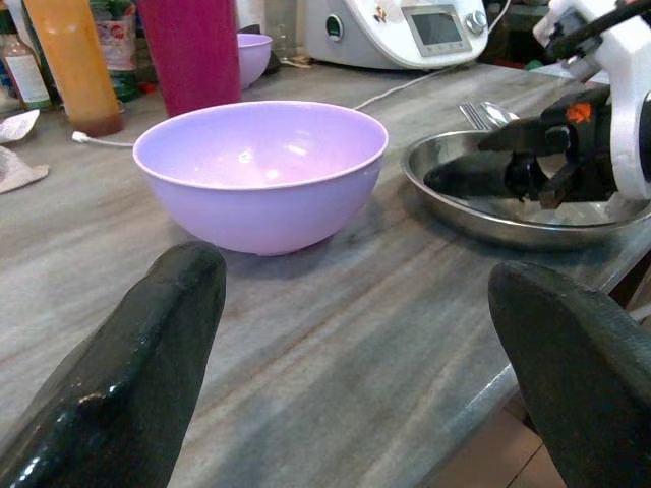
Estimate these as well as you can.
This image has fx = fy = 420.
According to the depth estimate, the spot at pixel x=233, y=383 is 0.18 meters from the camera.
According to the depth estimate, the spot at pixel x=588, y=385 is 0.07 meters from the camera.
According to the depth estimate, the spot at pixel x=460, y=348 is 0.19 meters from the camera.
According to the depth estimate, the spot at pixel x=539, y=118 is 0.23 meters from the camera.
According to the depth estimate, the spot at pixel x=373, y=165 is 0.21 meters from the camera.
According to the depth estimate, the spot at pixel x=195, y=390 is 0.08 meters from the camera.
